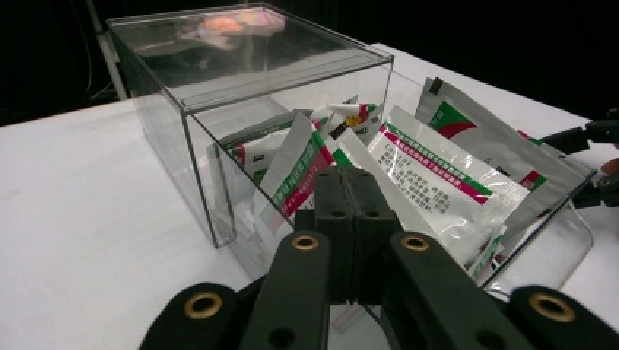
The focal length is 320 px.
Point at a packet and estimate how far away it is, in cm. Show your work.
Location: (464, 197)
Endpoints: (377, 134), (496, 229)
Apparent size = sqrt((496 - 377)^2 + (229 - 134)^2) = 152 px
Actual size ≈ 6.6 cm
Distance = focal length * actual size / apparent size = 320 * 6.6 / 152 = 13.9 cm
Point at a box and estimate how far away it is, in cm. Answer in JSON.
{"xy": [228, 66], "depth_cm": 20.5}
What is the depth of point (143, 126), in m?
0.32
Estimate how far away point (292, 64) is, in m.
0.21
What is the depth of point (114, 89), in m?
1.65
